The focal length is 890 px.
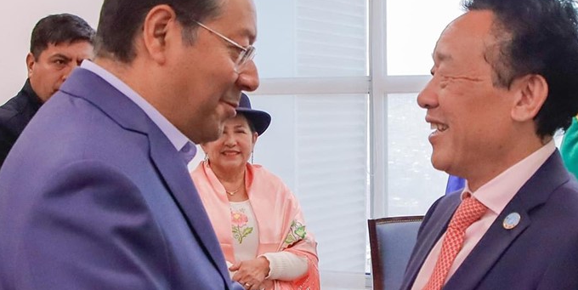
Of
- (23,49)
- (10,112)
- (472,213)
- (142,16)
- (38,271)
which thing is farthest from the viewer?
(23,49)

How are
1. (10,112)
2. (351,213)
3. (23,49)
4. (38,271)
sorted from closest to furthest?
1. (38,271)
2. (10,112)
3. (23,49)
4. (351,213)

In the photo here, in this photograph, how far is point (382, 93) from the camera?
17.9 feet

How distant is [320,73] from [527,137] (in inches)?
158

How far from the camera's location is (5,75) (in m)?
4.21

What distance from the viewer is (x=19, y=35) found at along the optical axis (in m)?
4.31

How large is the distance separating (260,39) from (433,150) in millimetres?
4211

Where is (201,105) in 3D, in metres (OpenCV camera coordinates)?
(-0.14, -0.06, 1.40)

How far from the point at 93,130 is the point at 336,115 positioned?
4.34m

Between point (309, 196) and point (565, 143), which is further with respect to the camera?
point (309, 196)

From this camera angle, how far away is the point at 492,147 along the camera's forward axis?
162 cm

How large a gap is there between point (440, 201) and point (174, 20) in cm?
81

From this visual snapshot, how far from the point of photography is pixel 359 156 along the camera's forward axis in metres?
5.53

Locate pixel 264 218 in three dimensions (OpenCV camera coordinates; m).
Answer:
(-0.10, 0.29, 3.56)

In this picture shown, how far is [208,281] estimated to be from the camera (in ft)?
4.30

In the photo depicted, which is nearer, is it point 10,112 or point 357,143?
point 10,112

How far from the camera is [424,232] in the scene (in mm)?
1880

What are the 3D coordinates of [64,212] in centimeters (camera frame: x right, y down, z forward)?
(-29, 9, 115)

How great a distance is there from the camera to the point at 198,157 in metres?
5.53

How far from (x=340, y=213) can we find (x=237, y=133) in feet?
6.79

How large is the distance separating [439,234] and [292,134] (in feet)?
12.8

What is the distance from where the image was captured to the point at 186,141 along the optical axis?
1.41 m
